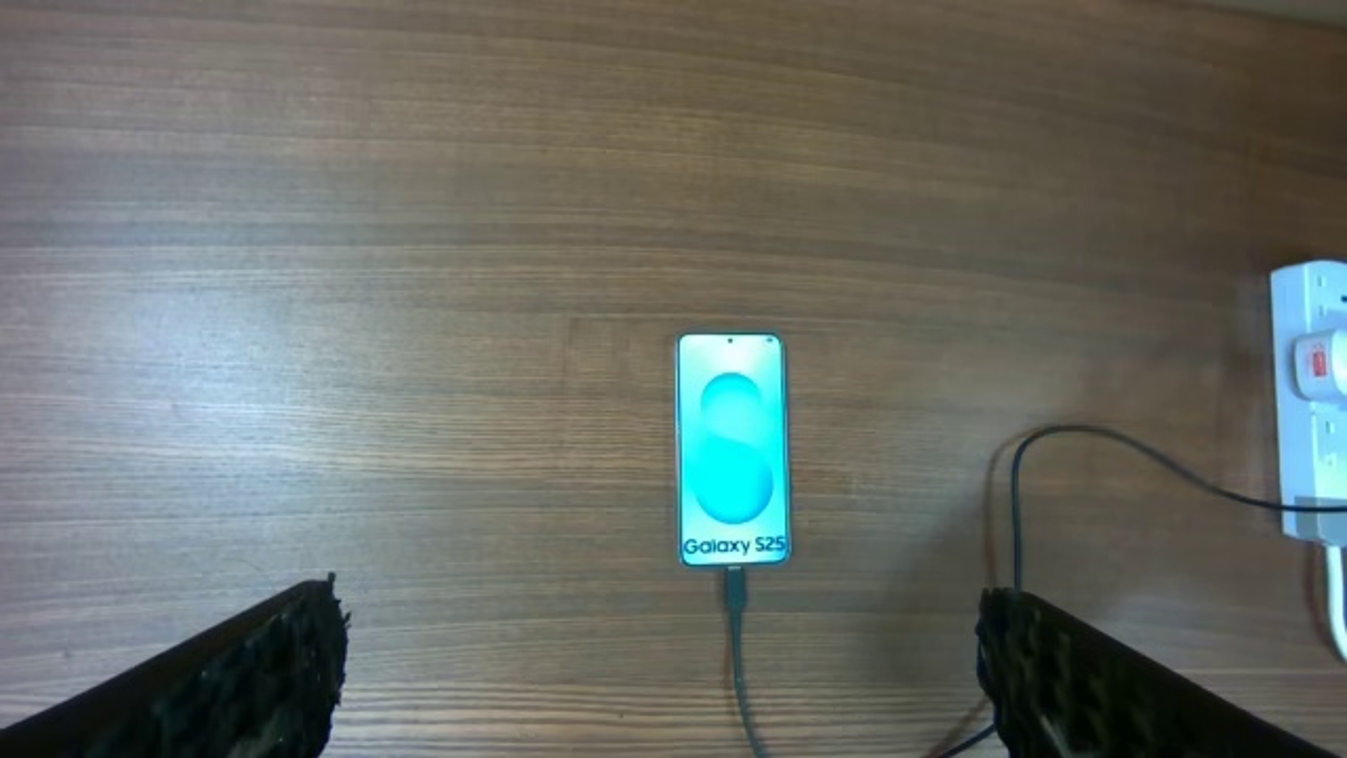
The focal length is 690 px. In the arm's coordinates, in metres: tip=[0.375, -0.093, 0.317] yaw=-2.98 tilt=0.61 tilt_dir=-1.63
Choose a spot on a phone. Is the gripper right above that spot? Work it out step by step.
Phone: at (731, 365)
Spot straight below the gripper: (589, 508)
Gap right in the image ≈ 0.088 m
Gap up in the image ≈ 0.090 m
Image right, in the arm's axes = (cos(yaw), sin(yaw)) = (cos(-2.98), sin(-2.98)) = (-0.987, -0.161)
Image up, in the arm's axes = (-sin(yaw), cos(yaw)) = (0.161, -0.987)
Move = gap right × image right + gap up × image up = 0.088 × (-0.987, -0.161) + 0.090 × (0.161, -0.987) = (-0.072, -0.103) m
Target = tip + move = (0.375, -0.093) + (-0.072, -0.103) = (0.303, -0.196) m
Distance to move = √((-0.072)² + (-0.103)²) = 0.126 m
Lined up (within 0.02 m)? 0.126 ≥ 0.02, so no
